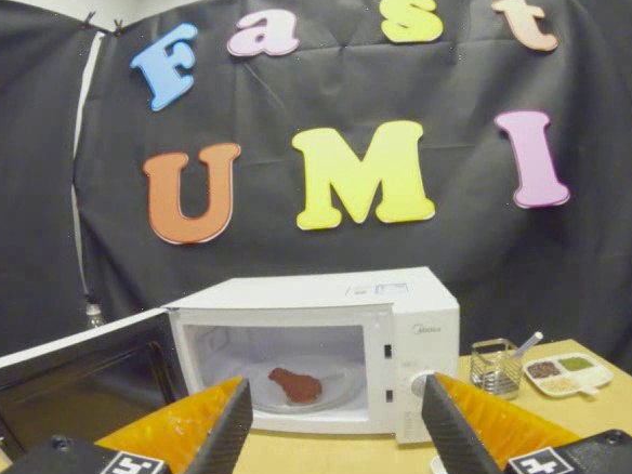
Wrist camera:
**How far does the camera sit from pixel [538, 455]? Use metres. No need to be exact.**
0.06

**Let me check the distance from pixel [129, 210] to the microwave @ [330, 325]. Use metres. No need to be exact.**
0.82

**i need the depth for pixel [129, 210]
Use metres. No need to be exact.**
0.96

**Which is further off, the microwave @ [330, 325] or pixel [395, 55]?**
pixel [395, 55]

**Distance from pixel [487, 300] to pixel [538, 455]? Use metres. No need to be exact.**
0.85

**distance from camera to pixel [487, 300]? Use metres. No need to be exact.**
0.81

